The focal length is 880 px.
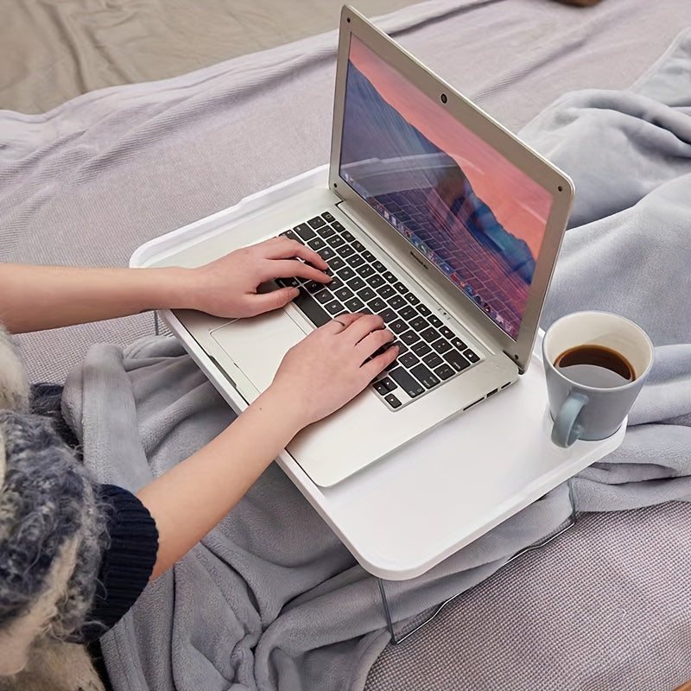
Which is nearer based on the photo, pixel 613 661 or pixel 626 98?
pixel 613 661

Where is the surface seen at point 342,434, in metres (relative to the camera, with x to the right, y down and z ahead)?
(0.00, 0.07, 0.74)

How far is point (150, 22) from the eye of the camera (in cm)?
153

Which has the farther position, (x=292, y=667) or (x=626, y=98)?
(x=626, y=98)

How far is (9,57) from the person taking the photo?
1440 millimetres

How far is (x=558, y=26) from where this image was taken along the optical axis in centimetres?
152

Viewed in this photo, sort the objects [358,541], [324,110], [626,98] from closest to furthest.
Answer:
1. [358,541]
2. [626,98]
3. [324,110]

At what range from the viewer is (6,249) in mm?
1200

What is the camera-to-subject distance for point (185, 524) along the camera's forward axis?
688mm

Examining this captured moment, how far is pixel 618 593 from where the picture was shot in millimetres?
872

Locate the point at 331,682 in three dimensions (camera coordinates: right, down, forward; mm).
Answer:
(-13, 313, 813)

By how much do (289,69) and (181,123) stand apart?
206mm

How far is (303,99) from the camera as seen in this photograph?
142 centimetres

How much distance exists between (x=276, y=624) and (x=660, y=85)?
2.98ft

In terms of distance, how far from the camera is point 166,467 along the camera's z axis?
0.83 m

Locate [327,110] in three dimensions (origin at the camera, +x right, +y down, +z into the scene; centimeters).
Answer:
(-3, -37, 140)

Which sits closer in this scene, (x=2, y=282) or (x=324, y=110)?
(x=2, y=282)

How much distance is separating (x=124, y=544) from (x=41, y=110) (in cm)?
96

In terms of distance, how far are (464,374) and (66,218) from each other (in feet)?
2.34

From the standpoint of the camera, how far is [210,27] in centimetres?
153

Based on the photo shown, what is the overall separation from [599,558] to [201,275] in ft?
1.61

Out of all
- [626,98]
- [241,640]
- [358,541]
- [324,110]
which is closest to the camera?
[358,541]

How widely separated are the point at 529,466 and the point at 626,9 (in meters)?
1.12
